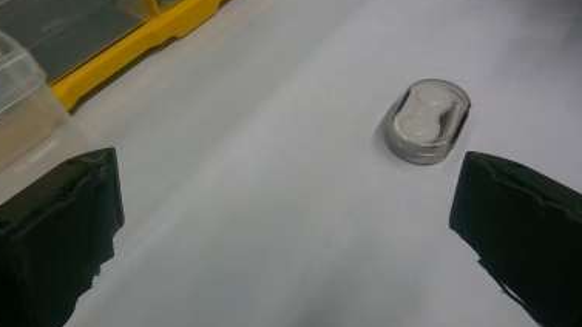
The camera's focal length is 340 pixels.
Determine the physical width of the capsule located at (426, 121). About 4.2 cm, judging by the image.
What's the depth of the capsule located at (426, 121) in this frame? It's 20.8 cm away.
